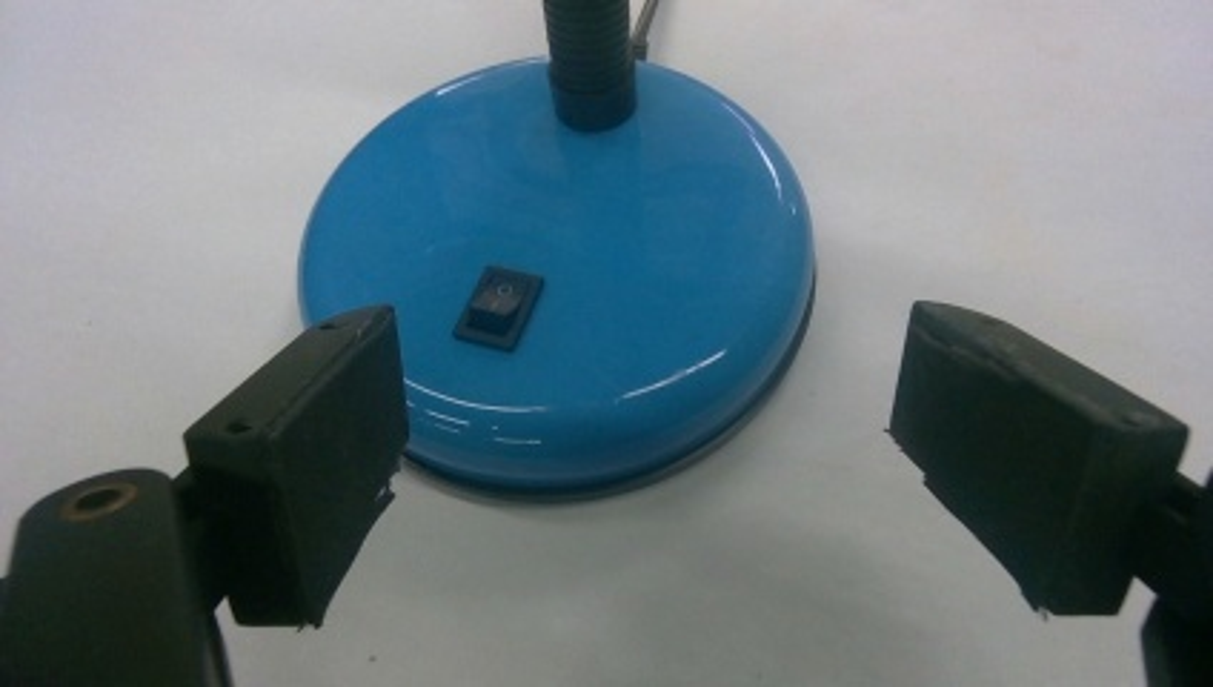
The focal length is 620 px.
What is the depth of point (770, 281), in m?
0.15
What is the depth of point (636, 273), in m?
0.15
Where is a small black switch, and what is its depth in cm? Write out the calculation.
Position in the image: (493, 316)
Opposite edges: (473, 296), (525, 319)
Size in the image = √((525 − 473)² + (319 − 296)²) = 57 px
True size ≈ 1.3 cm
Depth = focal length × true size / size in the image = 620 × 1.3 / 57 = 14.1 cm
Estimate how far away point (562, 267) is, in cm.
15.1
